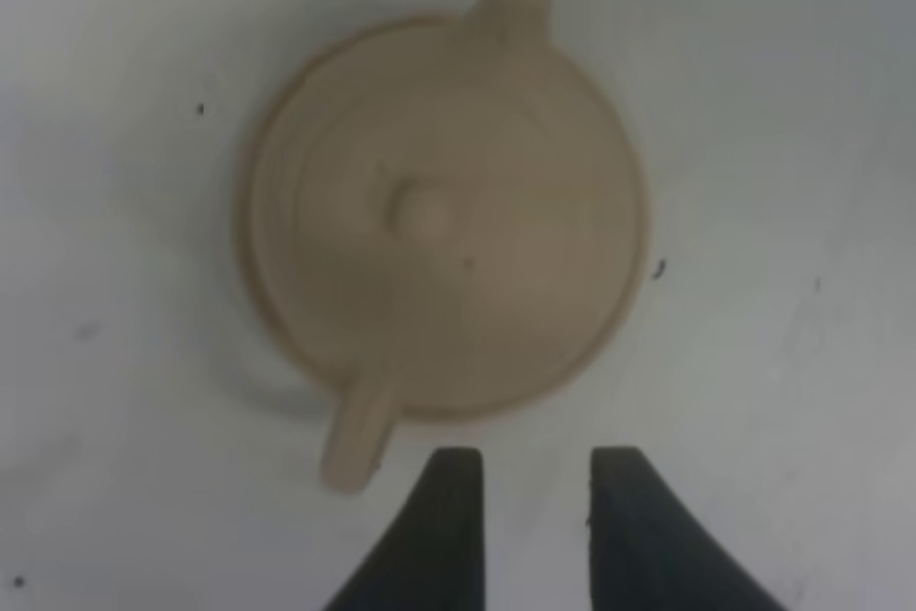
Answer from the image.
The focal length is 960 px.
Grasp planning: width of the round matte beige-tan ceramic teapot at pixel (442,212), in mm? No need to be exact. Leave out the unit.
108
In this picture, how far from the camera is the round matte beige-tan ceramic teapot at pixel (442,212), in mm? No need to be exact. Leave out the unit.
247
